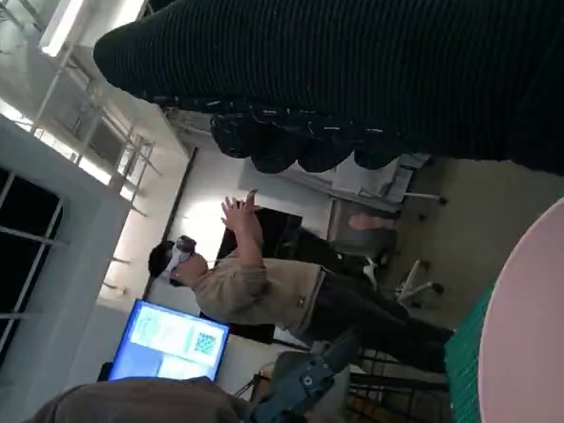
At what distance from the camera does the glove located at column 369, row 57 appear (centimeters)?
7.0 cm
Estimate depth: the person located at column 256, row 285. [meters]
1.296 m
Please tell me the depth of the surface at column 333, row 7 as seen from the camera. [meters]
0.072 m
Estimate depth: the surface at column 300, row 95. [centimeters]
7.9 cm
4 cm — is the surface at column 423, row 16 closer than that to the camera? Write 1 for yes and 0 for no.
0
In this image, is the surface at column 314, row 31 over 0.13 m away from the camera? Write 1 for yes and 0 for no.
0
